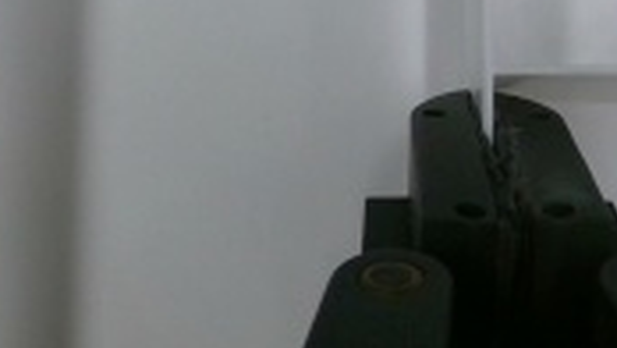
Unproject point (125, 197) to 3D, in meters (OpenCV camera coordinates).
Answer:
(-0.043, 0.005, 0.194)

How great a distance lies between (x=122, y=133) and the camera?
0.194 metres

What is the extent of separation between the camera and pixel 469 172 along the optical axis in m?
0.098

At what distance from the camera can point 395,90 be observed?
0.606 ft

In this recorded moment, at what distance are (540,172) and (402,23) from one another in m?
0.099

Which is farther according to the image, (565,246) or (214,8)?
(214,8)

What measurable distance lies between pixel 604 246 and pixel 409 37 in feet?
0.365

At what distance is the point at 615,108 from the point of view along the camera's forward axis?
17.2 cm

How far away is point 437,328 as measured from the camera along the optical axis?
0.070 meters

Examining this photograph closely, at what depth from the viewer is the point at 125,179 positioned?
19.4 cm

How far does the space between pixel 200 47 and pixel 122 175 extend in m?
0.036

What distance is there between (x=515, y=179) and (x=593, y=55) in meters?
0.098

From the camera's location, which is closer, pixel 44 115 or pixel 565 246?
pixel 565 246

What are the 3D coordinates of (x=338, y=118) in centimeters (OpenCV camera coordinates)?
(0.8, -1.4, 18.7)

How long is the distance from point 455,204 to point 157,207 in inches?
4.61

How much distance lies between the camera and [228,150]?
192 mm

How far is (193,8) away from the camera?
7.64 inches

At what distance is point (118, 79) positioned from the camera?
19.5 cm

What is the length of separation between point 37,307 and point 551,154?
0.141m

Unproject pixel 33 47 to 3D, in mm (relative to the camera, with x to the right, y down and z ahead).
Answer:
(-66, -31, 196)

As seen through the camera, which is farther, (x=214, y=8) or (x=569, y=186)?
(x=214, y=8)
